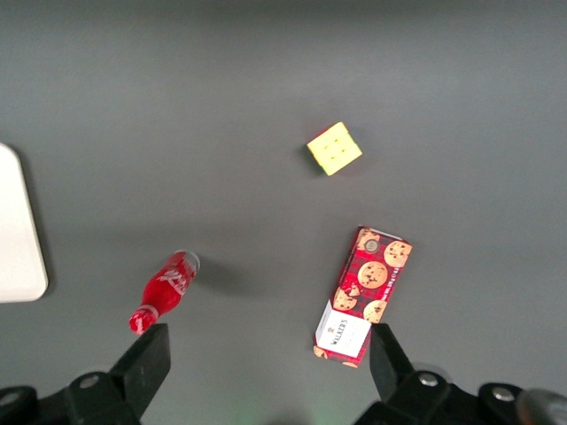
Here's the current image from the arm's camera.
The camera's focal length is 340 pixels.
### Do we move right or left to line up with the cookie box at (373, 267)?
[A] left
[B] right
[B] right

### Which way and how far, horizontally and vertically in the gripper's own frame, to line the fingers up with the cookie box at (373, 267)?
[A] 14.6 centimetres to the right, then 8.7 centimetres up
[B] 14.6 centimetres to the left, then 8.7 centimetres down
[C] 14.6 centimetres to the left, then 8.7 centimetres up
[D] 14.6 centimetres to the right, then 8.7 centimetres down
[D] 14.6 centimetres to the right, then 8.7 centimetres down

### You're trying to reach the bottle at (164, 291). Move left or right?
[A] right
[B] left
[B] left

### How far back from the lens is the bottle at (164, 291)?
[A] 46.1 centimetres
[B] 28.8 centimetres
[A] 46.1 centimetres

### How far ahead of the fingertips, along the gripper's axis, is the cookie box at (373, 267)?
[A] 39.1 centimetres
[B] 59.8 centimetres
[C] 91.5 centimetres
[A] 39.1 centimetres

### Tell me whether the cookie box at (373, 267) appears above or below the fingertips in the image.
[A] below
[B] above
[B] above

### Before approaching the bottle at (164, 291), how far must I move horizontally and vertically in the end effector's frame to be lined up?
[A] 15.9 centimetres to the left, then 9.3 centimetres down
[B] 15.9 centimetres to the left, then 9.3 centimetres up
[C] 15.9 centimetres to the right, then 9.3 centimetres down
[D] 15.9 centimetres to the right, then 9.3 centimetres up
[A] 15.9 centimetres to the left, then 9.3 centimetres down

